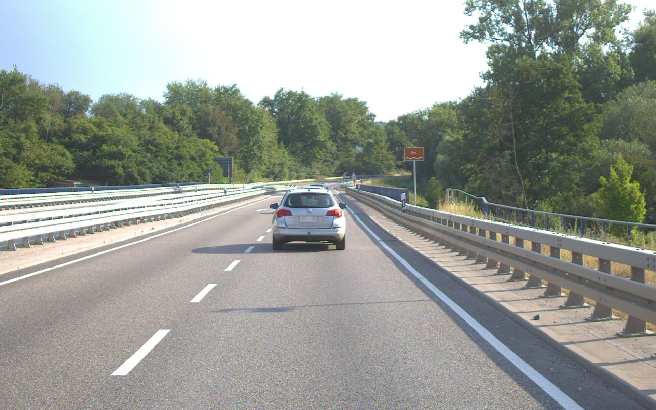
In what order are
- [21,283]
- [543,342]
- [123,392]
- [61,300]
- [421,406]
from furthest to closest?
[21,283] → [61,300] → [543,342] → [123,392] → [421,406]

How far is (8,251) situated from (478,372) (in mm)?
17447

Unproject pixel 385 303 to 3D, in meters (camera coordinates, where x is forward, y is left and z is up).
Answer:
(16.33, -0.83, -1.42)

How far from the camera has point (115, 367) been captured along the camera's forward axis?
1059 centimetres

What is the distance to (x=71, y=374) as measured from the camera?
10.2 metres

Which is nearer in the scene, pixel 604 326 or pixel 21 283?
pixel 604 326

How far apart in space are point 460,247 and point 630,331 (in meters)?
14.7

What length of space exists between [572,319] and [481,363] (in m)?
3.07

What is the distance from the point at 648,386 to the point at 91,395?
171 inches

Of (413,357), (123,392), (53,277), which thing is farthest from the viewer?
(53,277)

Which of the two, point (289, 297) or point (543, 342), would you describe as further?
point (289, 297)

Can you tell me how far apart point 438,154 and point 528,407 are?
1761 inches

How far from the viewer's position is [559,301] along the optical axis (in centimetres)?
1507

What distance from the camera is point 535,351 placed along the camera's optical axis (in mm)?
11626

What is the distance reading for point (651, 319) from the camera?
9.96 m

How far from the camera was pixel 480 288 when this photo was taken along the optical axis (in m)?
17.9

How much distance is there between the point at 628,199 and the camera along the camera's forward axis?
1775 inches

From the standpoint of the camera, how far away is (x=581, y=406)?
861cm

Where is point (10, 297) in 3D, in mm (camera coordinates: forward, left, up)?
(17215, 4638, -1416)

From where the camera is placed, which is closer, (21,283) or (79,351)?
(79,351)

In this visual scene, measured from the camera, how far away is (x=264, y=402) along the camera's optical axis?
885cm

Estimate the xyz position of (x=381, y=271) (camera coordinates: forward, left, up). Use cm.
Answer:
(2245, -106, -135)

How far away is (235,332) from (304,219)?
13.9 m
